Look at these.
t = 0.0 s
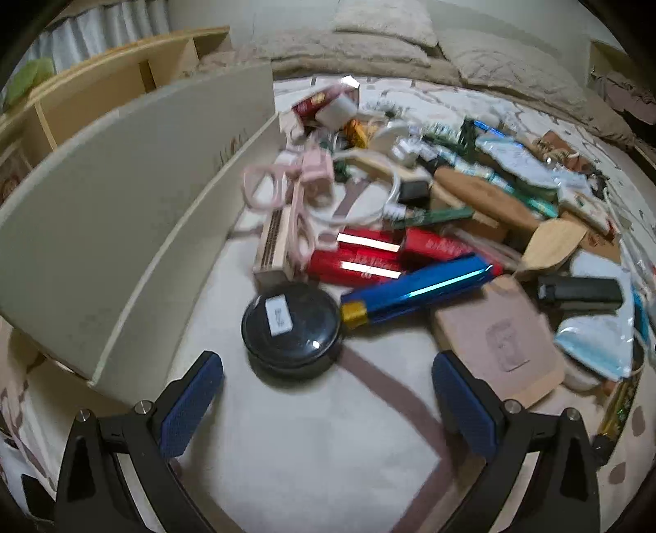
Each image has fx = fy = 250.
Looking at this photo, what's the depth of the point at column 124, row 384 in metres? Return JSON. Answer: {"result_m": 0.080}
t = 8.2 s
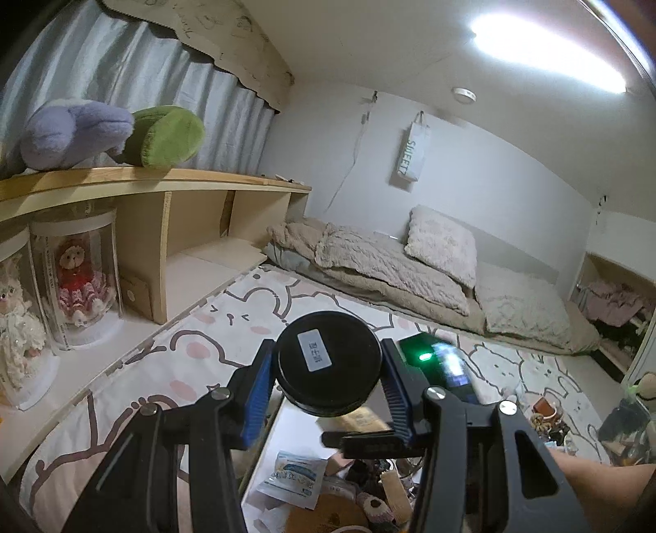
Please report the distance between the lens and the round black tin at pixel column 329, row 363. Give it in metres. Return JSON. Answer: {"result_m": 0.105}
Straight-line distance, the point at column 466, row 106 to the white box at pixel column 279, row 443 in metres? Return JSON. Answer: {"result_m": 1.434}
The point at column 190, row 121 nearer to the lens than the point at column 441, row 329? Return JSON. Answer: {"result": true}
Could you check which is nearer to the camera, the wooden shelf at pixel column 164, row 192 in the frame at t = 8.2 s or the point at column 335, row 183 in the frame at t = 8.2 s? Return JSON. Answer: {"result": "wooden shelf at pixel column 164, row 192 in the frame at t = 8.2 s"}
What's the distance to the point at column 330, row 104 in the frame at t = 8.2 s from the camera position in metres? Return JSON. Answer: {"result_m": 1.110}
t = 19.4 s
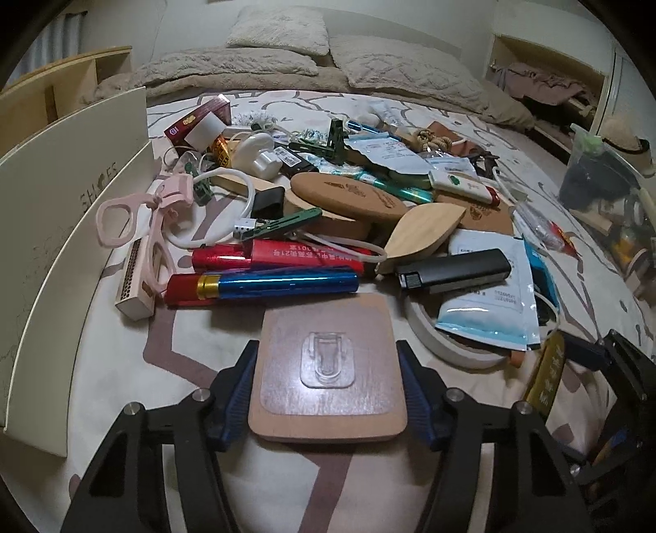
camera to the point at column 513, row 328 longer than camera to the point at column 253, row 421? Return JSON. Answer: {"result": true}
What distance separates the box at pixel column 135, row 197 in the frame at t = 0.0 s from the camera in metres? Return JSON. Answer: {"result_m": 0.085}
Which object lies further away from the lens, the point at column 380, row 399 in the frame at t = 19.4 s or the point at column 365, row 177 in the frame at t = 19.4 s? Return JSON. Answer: {"result": "point at column 365, row 177 in the frame at t = 19.4 s"}
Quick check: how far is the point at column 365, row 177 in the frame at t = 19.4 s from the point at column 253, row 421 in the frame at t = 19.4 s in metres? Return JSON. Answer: {"result_m": 0.229}
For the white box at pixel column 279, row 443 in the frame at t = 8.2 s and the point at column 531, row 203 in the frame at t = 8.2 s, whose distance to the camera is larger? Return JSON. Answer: {"result": "point at column 531, row 203 in the frame at t = 8.2 s"}
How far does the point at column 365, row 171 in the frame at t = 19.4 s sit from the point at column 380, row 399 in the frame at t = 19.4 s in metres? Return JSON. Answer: {"result_m": 0.224}
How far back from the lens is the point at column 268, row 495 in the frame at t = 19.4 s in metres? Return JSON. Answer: {"result_m": 0.073}
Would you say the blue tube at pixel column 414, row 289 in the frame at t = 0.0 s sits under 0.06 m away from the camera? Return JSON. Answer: {"result": false}
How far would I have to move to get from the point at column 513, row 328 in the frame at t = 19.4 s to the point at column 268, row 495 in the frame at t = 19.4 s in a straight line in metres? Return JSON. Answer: {"result_m": 0.150}
